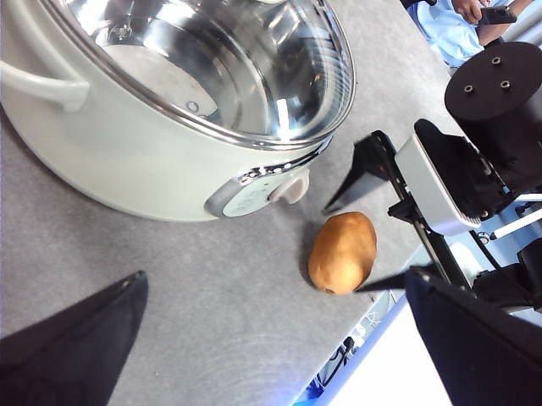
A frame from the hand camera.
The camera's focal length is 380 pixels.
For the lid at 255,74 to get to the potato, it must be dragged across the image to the right.
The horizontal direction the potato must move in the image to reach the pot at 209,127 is left.
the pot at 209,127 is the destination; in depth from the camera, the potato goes closer
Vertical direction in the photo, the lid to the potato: down.
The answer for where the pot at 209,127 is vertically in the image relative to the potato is up.
